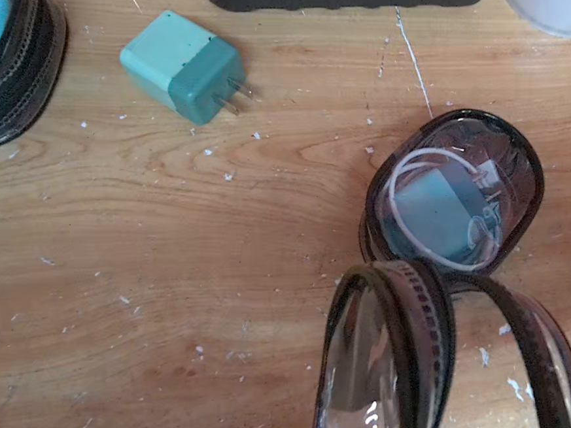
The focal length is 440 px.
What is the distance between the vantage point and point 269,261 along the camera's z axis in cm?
25.6

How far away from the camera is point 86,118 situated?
0.293 m

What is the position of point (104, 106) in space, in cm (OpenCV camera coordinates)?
(-9.6, -5.7, 29.5)

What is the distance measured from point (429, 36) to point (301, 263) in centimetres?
18.4

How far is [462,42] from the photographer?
1.005ft

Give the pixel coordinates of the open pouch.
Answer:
(358, 410)

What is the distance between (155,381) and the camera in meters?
0.237

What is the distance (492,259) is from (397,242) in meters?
0.053

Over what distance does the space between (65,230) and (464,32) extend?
0.914 ft

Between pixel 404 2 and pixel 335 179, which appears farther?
pixel 404 2

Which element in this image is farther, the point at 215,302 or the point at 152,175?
the point at 152,175

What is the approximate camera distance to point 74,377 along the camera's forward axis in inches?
9.49

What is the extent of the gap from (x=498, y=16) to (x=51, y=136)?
0.304m

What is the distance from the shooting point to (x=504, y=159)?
23.4cm

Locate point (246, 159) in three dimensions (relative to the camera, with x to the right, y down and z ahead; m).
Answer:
(-0.019, -0.030, 0.280)

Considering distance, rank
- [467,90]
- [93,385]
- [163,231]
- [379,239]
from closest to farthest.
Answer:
[379,239], [93,385], [163,231], [467,90]

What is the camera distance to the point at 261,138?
0.932ft

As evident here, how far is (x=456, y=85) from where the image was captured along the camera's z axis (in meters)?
0.293
